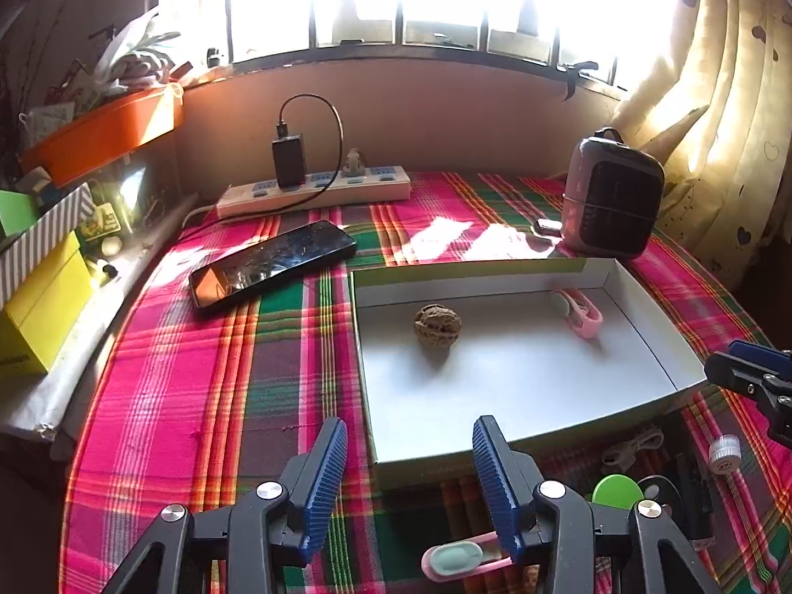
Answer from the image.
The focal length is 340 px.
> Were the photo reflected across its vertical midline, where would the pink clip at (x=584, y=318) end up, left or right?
Left.
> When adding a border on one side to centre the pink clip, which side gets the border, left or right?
Right.
